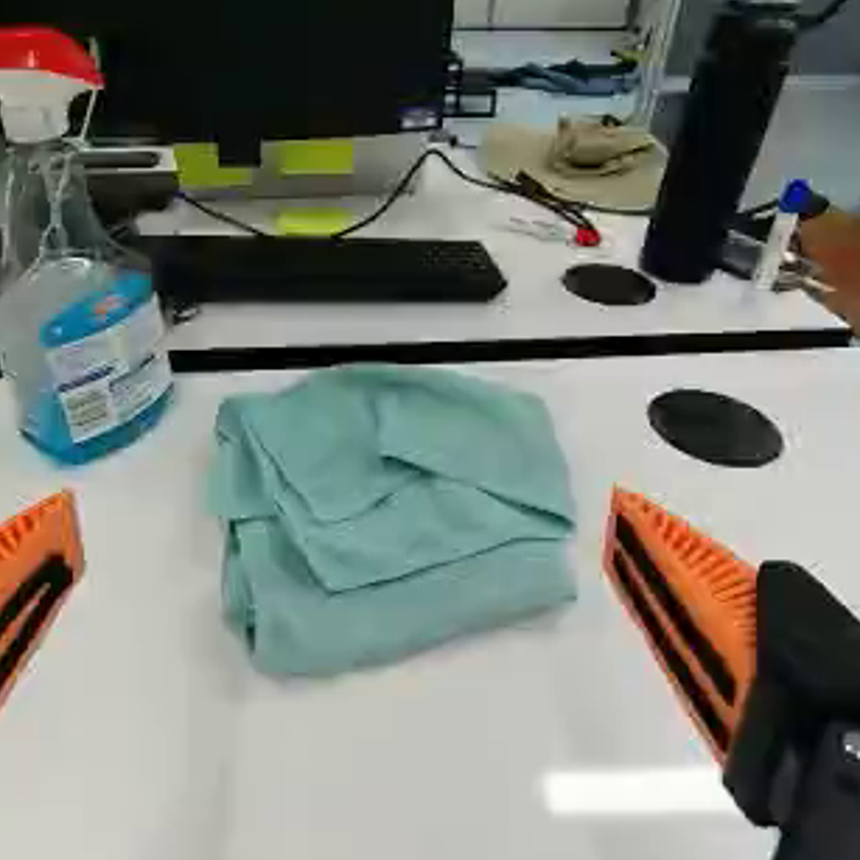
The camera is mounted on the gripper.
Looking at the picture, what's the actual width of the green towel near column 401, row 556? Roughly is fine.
~22 cm
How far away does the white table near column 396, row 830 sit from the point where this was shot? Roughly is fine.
~28 cm
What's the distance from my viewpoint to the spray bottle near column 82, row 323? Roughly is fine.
~42 cm
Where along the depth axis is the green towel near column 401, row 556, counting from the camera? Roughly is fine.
~38 cm
